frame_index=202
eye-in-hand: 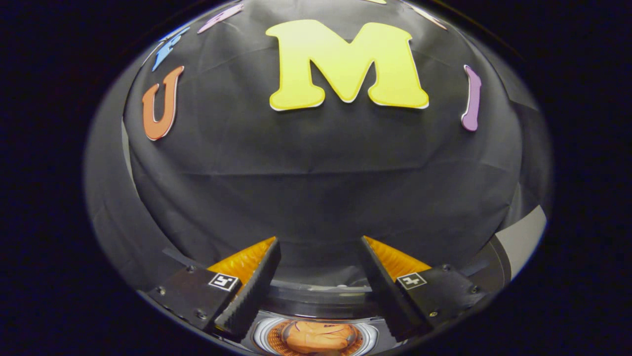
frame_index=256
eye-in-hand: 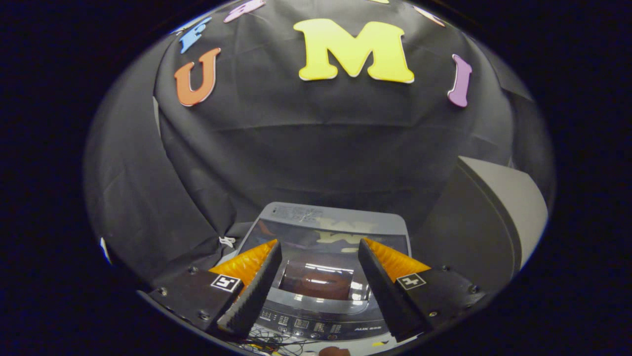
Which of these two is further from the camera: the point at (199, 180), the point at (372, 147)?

The point at (199, 180)

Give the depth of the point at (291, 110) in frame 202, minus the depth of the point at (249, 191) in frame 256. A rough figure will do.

-229 millimetres

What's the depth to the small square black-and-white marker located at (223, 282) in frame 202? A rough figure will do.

Roughly 61 millimetres

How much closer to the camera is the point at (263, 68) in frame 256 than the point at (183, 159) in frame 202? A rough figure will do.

56 millimetres

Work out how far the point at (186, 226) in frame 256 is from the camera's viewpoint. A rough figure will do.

Roughly 485 millimetres

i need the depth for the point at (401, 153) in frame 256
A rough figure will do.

Roughly 427 millimetres

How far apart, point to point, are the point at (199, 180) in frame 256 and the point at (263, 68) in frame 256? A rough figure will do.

Roughly 525 millimetres

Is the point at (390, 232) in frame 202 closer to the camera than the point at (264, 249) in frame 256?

No

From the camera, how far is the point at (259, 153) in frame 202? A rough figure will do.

Roughly 363 millimetres

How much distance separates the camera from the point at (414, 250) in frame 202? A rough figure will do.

Roughly 435 millimetres

